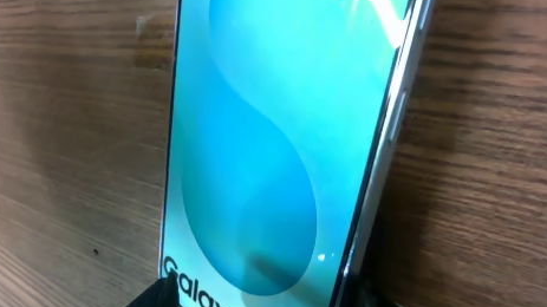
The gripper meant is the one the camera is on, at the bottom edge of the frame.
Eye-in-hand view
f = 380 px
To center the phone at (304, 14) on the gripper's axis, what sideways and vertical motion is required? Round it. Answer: right 1cm, then up 6cm
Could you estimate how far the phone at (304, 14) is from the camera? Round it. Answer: roughly 8cm
